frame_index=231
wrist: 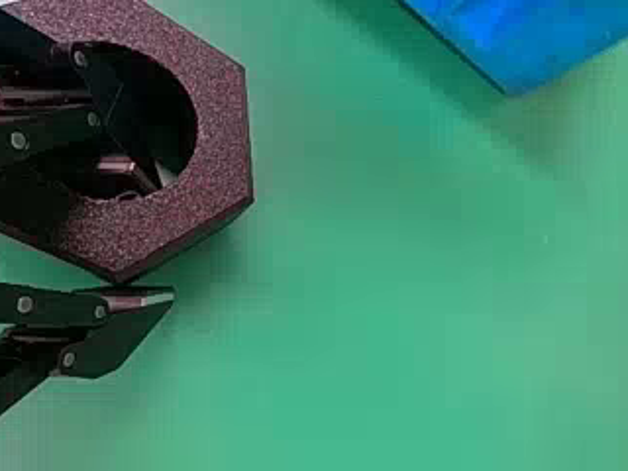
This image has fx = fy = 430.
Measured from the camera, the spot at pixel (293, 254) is 255 millimeters away.
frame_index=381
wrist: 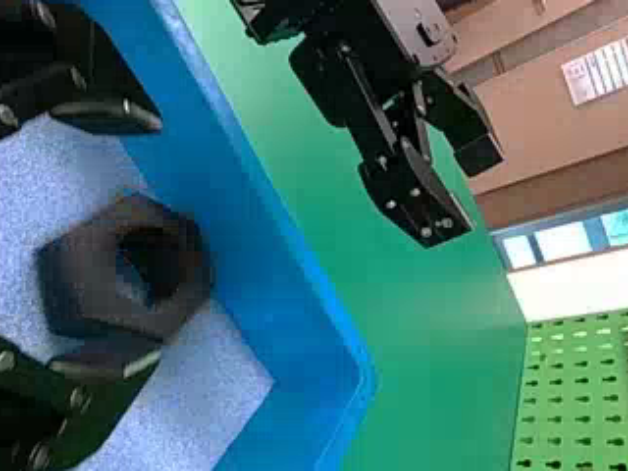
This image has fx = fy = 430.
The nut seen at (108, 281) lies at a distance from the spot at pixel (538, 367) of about 953 millimeters.
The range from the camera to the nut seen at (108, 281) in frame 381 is 256 millimeters.
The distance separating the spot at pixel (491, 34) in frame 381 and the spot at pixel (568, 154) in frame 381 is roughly 785 millimeters.
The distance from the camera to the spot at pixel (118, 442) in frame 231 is 219 millimeters.
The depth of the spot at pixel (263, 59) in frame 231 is 259 millimeters.
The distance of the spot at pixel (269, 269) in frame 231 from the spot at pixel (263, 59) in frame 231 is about 127 millimeters.
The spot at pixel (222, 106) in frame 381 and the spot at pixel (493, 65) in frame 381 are 2452 millimeters apart.
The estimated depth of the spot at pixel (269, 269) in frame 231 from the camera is 250 millimeters.
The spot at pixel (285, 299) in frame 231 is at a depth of 252 millimeters.
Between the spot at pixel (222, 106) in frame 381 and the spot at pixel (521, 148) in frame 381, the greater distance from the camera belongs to the spot at pixel (521, 148) in frame 381.
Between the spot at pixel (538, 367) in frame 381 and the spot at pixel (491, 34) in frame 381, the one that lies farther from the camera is the spot at pixel (491, 34) in frame 381.
